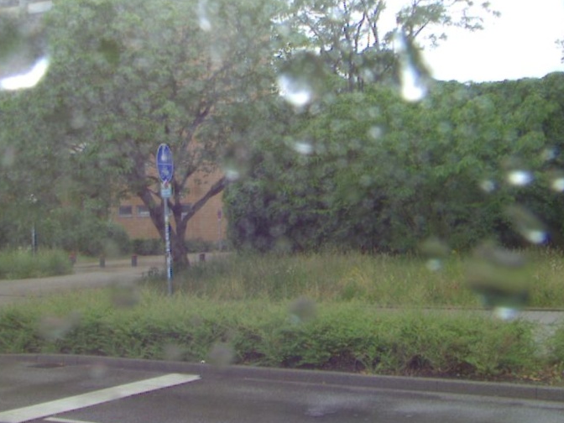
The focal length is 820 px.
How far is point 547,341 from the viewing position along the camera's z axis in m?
9.56

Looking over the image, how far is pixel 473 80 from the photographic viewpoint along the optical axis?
91.9 feet

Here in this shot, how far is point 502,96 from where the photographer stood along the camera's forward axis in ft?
90.0

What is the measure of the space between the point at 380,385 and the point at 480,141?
12.5m

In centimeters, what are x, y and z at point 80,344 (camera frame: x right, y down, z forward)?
(-289, 183, 1148)

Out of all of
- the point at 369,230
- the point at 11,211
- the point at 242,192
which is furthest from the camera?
the point at 242,192

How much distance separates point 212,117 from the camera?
21578 mm

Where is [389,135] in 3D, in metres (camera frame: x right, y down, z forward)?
(2.91, -2.01, 23.38)

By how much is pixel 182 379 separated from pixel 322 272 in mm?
8972

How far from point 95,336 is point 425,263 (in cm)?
1143

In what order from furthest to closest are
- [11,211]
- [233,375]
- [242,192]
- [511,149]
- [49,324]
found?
[242,192], [511,149], [11,211], [49,324], [233,375]

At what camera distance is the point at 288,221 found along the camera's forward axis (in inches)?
1152

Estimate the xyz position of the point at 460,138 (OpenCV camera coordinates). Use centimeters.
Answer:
(467, -186, 2262)

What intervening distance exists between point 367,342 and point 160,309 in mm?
2989

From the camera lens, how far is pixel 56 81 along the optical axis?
17037mm

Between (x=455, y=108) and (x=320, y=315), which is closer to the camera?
(x=320, y=315)

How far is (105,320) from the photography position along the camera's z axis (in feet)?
37.1

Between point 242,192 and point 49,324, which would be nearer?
point 49,324

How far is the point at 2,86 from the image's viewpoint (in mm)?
20252

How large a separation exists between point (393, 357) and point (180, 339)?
2.85 m

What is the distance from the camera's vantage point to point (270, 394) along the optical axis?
882cm

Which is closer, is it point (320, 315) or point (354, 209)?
point (320, 315)

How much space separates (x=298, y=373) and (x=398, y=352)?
46.4 inches
